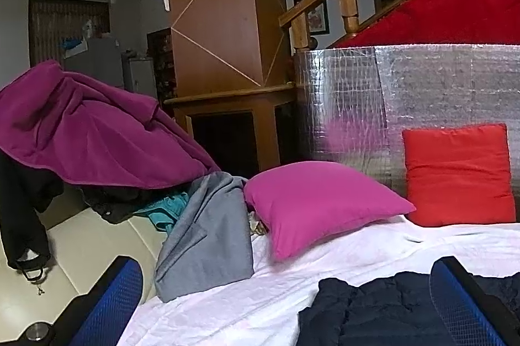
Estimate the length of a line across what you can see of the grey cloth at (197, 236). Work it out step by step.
Real size: about 22.9 cm
Edge pixels: (167, 239), (249, 231)
Size in the image = sqrt((249 - 167)^2 + (239 - 231)^2) = 82 px
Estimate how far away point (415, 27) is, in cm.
113.0
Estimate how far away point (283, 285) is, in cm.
80.0
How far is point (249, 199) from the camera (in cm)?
97.4
